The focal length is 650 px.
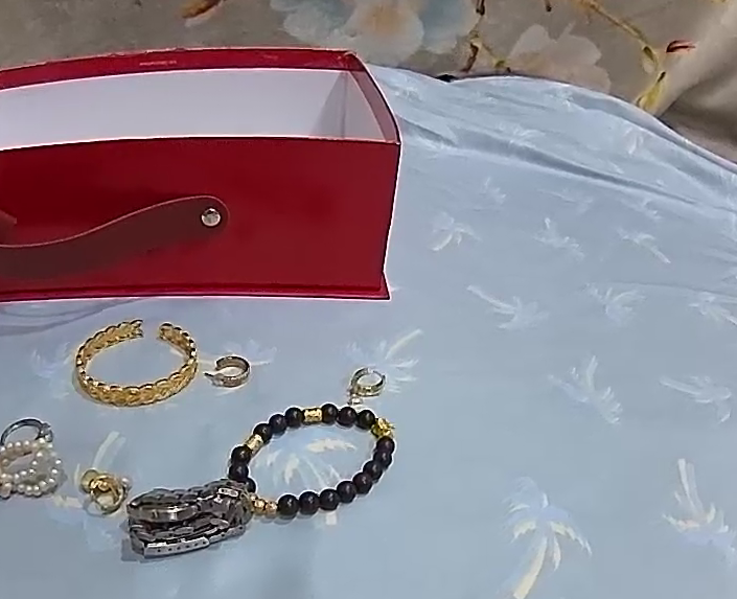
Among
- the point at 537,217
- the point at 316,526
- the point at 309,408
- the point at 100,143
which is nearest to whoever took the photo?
the point at 316,526

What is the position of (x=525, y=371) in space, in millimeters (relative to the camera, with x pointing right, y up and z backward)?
(81, -35, -329)

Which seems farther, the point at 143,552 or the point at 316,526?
the point at 316,526

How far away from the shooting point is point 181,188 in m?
0.323

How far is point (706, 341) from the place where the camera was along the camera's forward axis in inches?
15.31

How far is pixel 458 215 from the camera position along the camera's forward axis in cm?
47.9

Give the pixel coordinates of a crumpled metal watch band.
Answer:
[182,524]

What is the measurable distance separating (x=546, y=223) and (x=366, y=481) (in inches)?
12.42

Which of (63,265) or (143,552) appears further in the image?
(63,265)

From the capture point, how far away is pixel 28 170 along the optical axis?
30.2cm

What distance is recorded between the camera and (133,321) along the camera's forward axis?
12.39 inches

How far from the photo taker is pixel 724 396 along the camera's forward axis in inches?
13.37

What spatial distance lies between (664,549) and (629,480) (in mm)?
39

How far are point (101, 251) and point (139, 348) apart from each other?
5.4 cm

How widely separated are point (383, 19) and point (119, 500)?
599mm

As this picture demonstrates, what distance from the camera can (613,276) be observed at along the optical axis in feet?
1.443

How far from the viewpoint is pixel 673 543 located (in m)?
0.243

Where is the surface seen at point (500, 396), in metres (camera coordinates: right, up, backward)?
(0.064, -0.045, -0.309)
